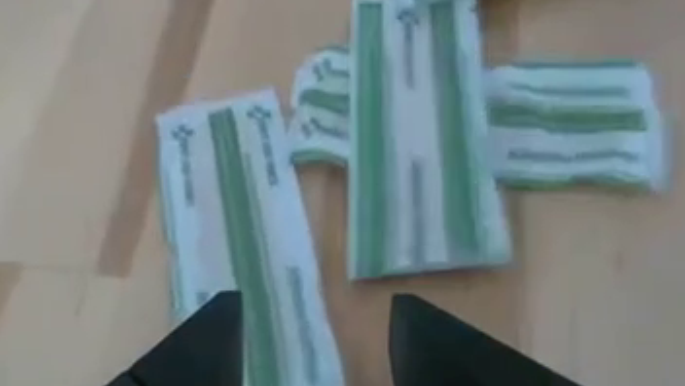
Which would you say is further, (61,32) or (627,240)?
(61,32)

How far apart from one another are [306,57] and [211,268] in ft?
0.23

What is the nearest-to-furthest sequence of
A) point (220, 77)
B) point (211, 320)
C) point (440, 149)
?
1. point (211, 320)
2. point (440, 149)
3. point (220, 77)

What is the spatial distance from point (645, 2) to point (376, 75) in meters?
0.07

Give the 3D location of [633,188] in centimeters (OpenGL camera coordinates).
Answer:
(6.4, 0.1, -15.1)

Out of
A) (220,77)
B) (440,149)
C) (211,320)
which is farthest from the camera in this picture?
(220,77)

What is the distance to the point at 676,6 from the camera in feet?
0.59

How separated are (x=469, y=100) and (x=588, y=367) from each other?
0.07 meters

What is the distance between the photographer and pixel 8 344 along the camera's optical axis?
138 mm

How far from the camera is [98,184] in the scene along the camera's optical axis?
16.1 centimetres

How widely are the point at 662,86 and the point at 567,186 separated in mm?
39

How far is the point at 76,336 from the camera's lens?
0.453ft

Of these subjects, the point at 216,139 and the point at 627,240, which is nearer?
the point at 627,240

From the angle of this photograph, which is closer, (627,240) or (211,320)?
(211,320)

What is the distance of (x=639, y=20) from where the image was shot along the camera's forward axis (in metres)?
0.18

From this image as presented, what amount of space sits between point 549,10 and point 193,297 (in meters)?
0.12

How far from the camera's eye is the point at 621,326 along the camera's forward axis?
0.13 metres

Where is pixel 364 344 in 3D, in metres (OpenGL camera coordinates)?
(0.004, -0.032, -0.135)

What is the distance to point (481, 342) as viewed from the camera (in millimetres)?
88

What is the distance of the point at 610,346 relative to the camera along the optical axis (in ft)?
0.43

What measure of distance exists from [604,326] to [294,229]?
68 millimetres

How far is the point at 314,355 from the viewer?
0.13 meters

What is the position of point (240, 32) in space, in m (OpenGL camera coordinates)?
(-0.031, 0.048, -0.188)
